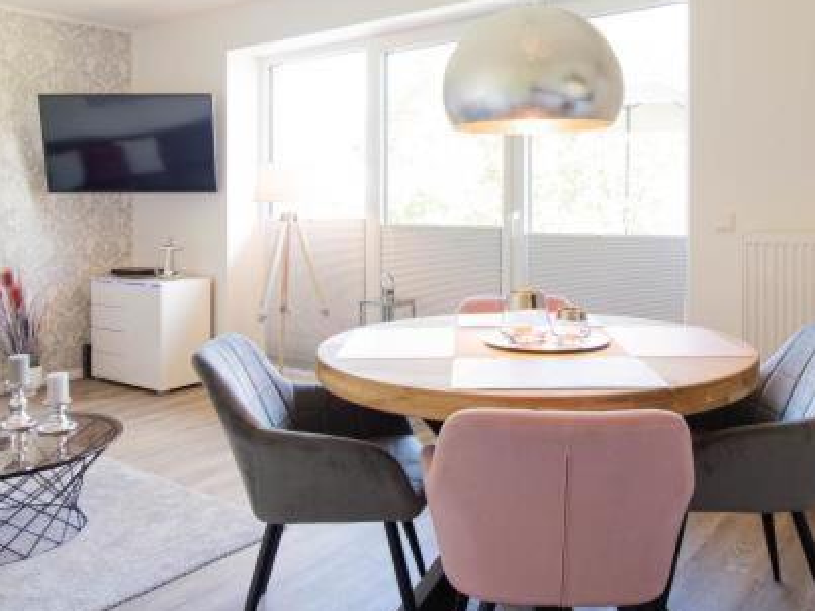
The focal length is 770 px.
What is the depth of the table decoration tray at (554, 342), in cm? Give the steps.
Opposite edges: (482, 341), (610, 342)
Real span ~ 35.4 cm
Span in the image = sqrt((610 - 482)**2 + (342 - 341)**2) = 128 px
Depth = focal length * real span / span in the image = 770 * 35.4 / 128 = 213.0 cm
